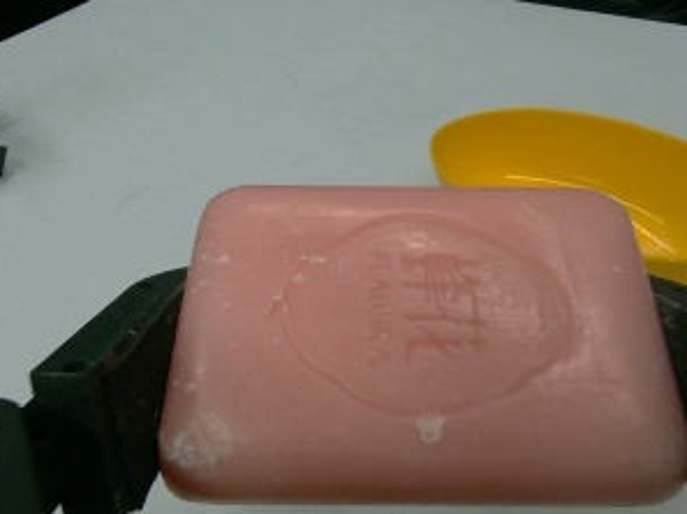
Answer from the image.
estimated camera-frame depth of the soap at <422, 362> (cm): 7.2
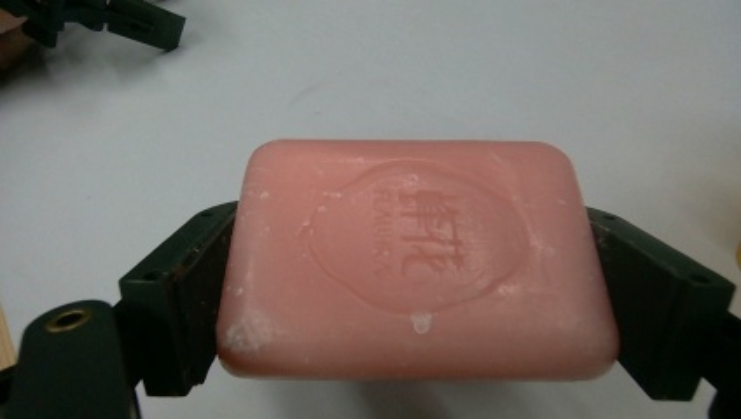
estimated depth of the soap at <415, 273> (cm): 7.2
